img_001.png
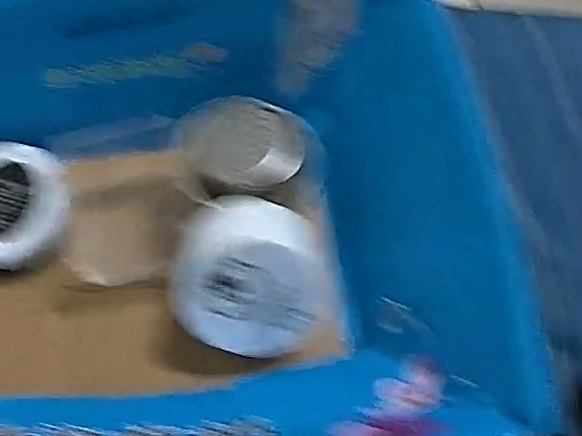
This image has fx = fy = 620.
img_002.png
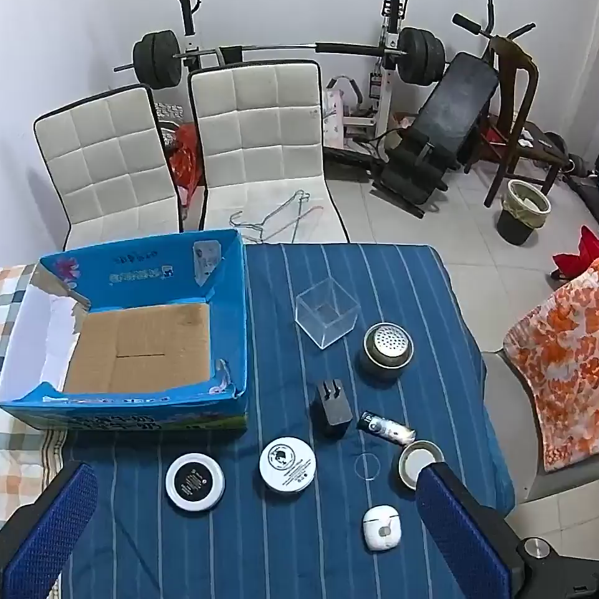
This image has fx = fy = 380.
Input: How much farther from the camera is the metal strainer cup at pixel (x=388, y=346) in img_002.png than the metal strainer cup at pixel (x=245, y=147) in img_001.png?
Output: 17.2 cm.
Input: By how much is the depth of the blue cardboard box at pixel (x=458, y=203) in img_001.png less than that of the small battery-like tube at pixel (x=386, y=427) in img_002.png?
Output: 20.9 cm.
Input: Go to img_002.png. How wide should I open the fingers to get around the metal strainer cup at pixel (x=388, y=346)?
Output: Approx. 6.9 cm.
